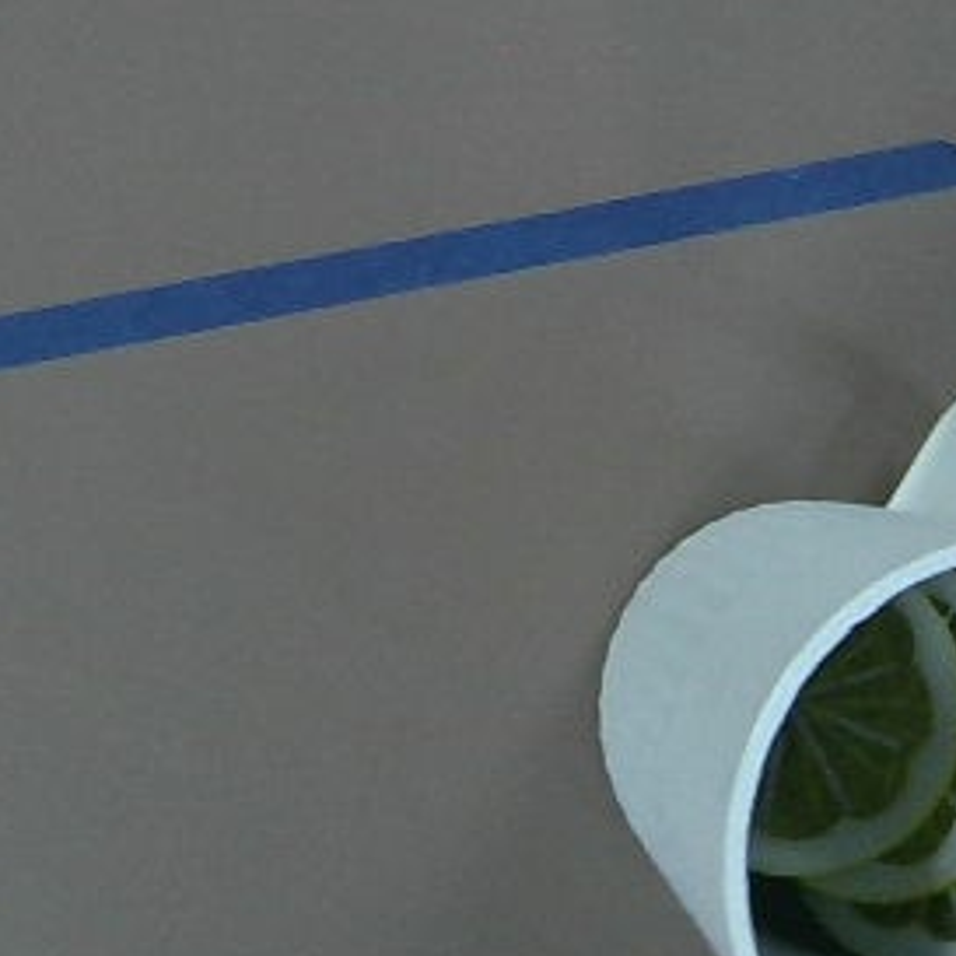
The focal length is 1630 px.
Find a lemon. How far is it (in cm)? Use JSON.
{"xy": [859, 765], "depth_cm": 27.3}
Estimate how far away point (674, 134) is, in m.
0.315
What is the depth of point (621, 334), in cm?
31.1
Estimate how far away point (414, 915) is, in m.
0.301
